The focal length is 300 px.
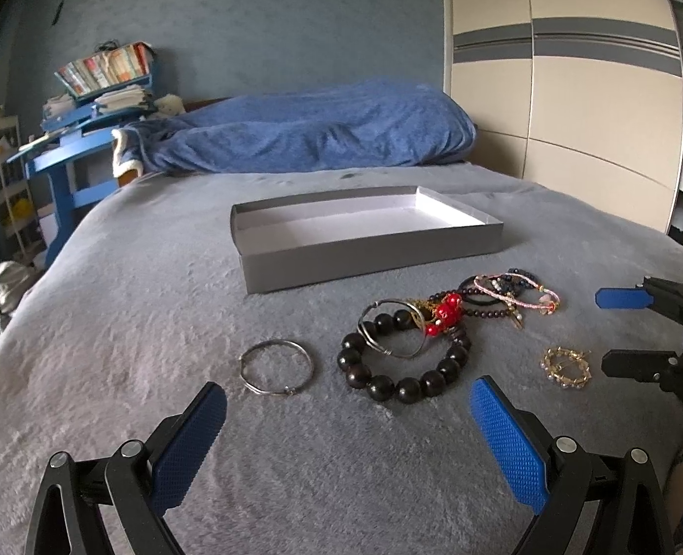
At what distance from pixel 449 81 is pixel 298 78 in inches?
43.50

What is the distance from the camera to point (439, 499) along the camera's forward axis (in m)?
0.097

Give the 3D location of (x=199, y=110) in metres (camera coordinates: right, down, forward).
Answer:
(-0.646, -0.772, 1.132)

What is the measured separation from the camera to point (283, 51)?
4.688ft

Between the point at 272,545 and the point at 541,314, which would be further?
the point at 541,314

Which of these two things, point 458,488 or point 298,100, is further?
point 298,100

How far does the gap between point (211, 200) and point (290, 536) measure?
0.620m

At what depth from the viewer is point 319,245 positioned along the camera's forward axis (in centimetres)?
24.6

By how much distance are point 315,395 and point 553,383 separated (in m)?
0.148

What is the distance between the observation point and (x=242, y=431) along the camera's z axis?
0.132 meters

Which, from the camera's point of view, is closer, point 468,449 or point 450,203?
point 468,449

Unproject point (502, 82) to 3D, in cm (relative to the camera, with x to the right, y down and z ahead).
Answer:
(95.1, -120.2, 136.9)

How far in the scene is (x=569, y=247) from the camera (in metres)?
0.367

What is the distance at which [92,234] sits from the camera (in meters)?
0.406

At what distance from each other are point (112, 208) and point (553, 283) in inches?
30.51

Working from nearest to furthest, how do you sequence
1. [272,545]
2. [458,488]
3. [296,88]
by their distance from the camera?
1. [272,545]
2. [458,488]
3. [296,88]

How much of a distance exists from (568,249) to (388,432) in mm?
407

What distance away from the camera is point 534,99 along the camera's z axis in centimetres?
119.0

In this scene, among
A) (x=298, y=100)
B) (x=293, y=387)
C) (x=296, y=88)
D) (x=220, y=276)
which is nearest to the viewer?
(x=293, y=387)

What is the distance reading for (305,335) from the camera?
205 millimetres

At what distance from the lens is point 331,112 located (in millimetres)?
1105

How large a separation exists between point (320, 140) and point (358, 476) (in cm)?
107.8

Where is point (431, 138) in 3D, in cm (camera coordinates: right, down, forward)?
(33.1, -52.5, 102.3)
